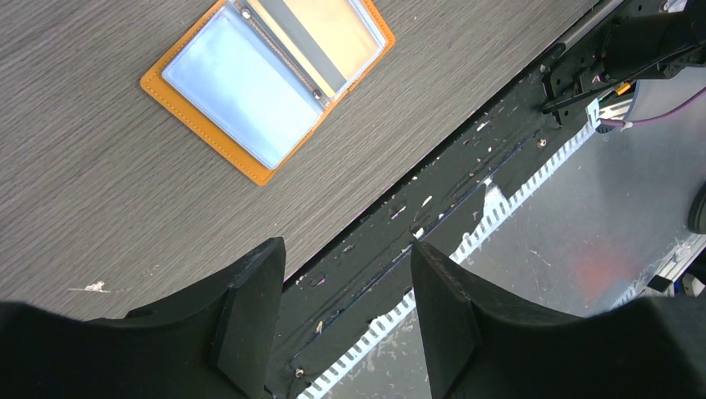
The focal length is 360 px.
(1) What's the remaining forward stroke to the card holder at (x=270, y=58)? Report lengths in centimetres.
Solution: 14.9 cm.
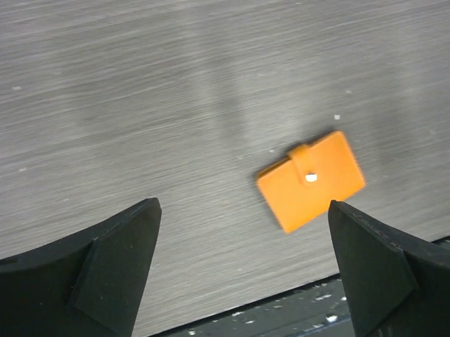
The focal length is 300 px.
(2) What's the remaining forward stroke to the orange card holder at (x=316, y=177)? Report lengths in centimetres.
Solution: 11.5 cm.
